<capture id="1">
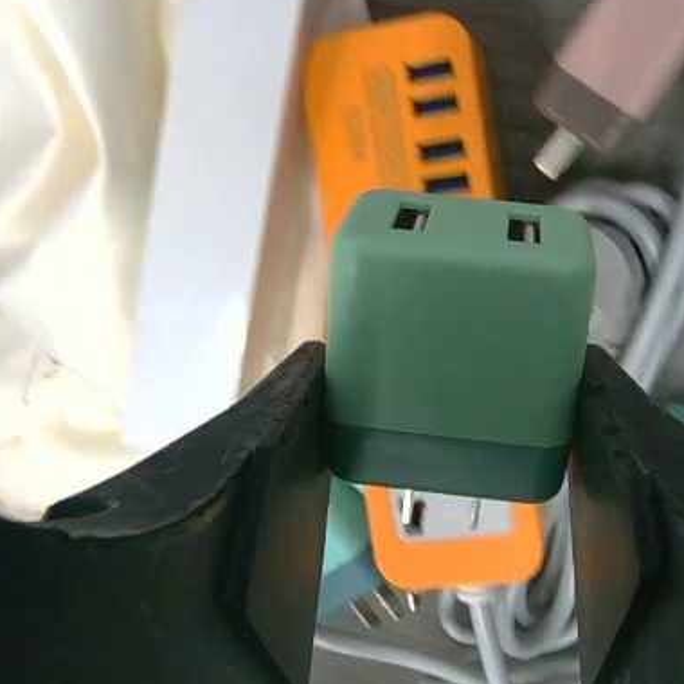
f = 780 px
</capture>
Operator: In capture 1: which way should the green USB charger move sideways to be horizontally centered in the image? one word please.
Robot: left
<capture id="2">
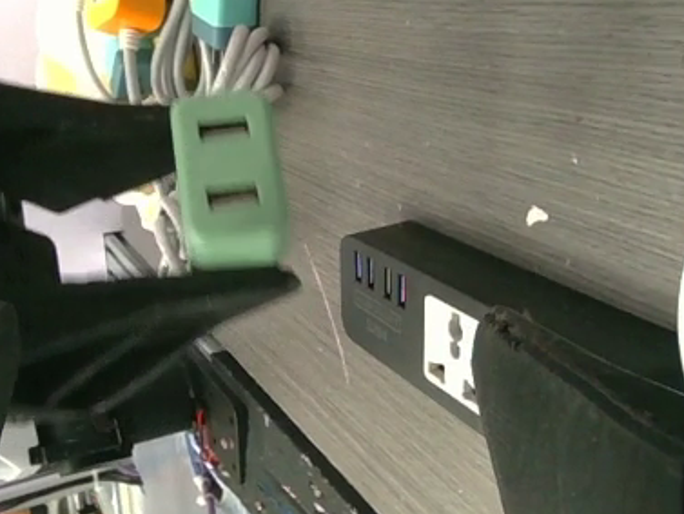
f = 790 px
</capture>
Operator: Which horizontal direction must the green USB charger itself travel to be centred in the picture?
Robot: right
